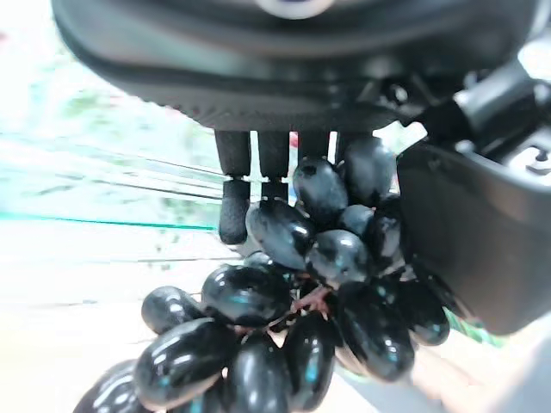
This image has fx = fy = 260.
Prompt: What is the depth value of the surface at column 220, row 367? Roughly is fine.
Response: 3 in

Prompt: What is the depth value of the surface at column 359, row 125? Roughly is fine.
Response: 3 in

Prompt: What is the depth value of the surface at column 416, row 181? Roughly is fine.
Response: 3 in

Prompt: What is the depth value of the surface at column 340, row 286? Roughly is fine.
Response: 3 in

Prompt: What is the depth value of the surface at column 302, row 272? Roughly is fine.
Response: 4 in

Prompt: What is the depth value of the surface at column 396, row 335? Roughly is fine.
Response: 3 in

